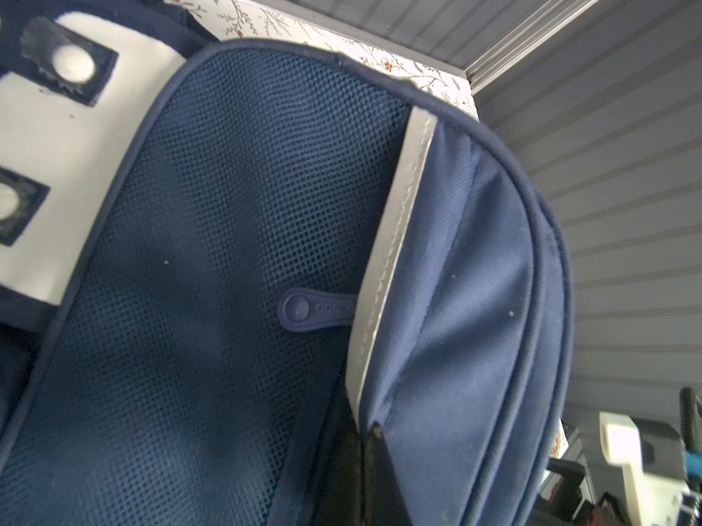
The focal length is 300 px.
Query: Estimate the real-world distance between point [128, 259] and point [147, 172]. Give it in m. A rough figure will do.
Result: 0.03
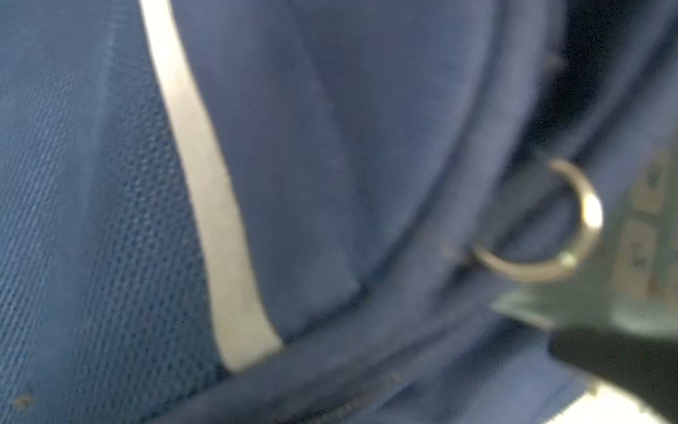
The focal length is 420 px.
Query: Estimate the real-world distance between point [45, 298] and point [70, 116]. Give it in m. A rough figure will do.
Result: 0.04
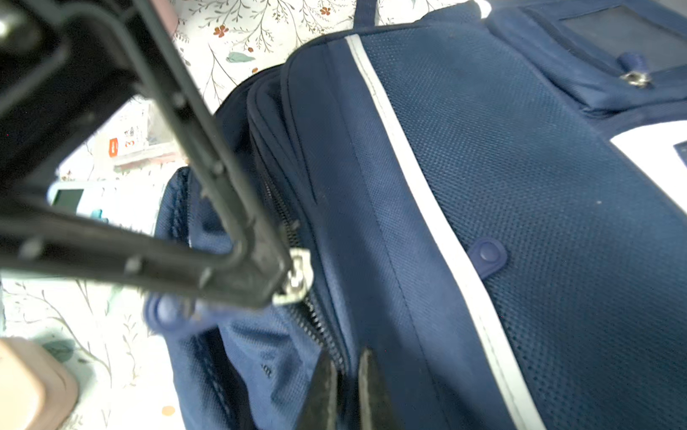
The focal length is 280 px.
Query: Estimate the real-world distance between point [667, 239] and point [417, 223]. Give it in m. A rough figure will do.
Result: 0.10
